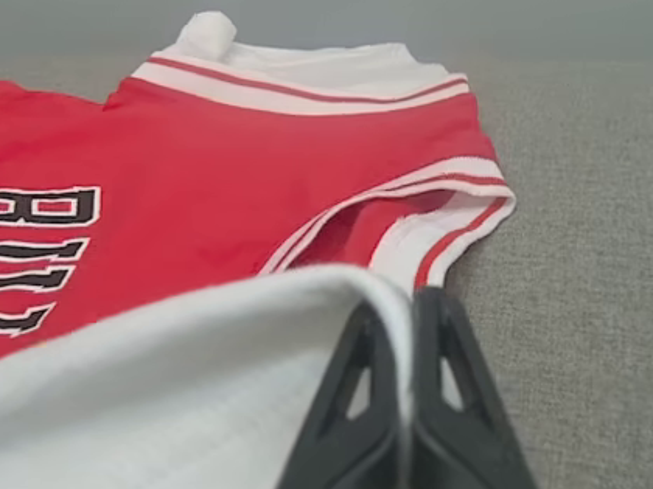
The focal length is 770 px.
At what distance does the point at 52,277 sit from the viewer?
26.5 cm

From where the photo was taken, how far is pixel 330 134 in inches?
12.33

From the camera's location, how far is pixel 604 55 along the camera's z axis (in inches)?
25.53

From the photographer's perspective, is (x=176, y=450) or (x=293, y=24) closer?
(x=176, y=450)

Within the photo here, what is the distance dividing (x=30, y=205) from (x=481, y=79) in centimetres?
20.0

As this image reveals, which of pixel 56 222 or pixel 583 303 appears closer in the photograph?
pixel 583 303

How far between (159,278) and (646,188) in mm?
169

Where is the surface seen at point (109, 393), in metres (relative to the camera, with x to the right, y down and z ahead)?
(-0.036, 0.025, 0.130)

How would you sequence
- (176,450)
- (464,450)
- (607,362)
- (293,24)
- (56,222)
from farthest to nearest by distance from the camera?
1. (293,24)
2. (56,222)
3. (607,362)
4. (176,450)
5. (464,450)

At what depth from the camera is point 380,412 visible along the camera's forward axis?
0.275ft

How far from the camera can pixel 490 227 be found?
254 millimetres

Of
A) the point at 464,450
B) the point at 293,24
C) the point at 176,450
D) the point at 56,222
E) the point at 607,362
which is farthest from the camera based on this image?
the point at 293,24

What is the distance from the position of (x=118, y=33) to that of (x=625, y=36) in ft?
1.55

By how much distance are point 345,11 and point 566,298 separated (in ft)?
1.72

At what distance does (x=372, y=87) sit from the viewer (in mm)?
338

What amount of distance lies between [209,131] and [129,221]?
0.210ft

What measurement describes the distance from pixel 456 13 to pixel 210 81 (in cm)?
37.4

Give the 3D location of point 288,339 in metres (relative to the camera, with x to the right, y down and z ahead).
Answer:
(-0.006, 0.015, 0.123)

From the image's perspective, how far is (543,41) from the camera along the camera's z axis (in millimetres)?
654

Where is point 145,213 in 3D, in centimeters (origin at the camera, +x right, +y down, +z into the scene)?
(-6.6, -1.1, 28.7)

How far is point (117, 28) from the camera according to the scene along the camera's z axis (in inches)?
30.09

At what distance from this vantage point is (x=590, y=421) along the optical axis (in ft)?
0.62

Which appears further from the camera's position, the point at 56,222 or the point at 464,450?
the point at 56,222
